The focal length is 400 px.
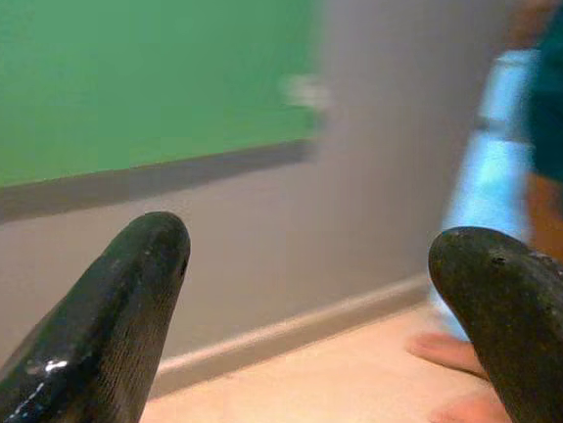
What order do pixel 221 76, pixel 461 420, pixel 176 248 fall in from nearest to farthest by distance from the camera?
pixel 176 248 < pixel 221 76 < pixel 461 420

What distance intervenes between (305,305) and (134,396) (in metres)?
0.769

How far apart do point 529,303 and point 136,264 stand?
69 millimetres

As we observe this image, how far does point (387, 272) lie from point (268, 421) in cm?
38.2

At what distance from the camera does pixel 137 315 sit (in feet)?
0.223

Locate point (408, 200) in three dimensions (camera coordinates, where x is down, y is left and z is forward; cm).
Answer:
(-2.2, -24.9, 77.1)

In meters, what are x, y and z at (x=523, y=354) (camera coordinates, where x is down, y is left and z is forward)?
(0.025, -0.043, 0.069)

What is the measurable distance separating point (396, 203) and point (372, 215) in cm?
5.4

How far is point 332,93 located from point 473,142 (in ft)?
1.175

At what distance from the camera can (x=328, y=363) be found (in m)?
0.852

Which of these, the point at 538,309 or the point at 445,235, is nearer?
the point at 538,309

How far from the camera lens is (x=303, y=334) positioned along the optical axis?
0.847 meters

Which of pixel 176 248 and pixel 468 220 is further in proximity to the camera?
pixel 468 220

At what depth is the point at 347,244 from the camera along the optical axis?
0.769m

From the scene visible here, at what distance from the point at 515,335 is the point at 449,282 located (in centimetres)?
2.1

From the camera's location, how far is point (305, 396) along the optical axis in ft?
2.635

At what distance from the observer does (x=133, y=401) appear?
7.1 centimetres

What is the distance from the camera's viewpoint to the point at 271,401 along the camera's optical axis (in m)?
0.802

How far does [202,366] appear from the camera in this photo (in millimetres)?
807

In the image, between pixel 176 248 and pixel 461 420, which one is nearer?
pixel 176 248

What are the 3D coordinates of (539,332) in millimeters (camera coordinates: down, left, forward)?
(20, -43, 65)

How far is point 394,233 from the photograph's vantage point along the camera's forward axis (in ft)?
2.606

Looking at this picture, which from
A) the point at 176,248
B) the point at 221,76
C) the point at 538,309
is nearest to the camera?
the point at 538,309
